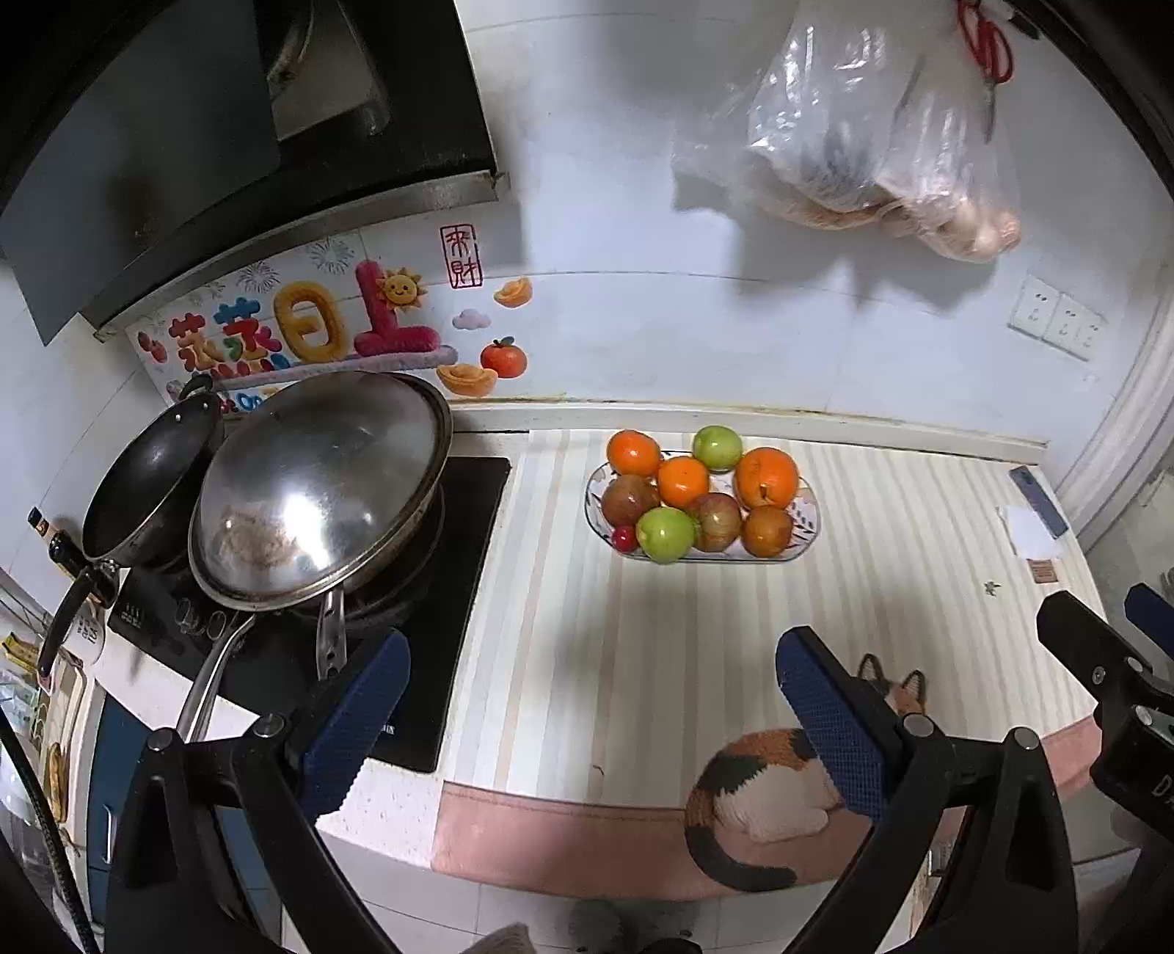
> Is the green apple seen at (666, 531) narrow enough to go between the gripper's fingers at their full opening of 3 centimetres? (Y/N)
N
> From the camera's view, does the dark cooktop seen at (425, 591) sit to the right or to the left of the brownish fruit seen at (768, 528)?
left
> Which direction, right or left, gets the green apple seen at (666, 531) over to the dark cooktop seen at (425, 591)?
left
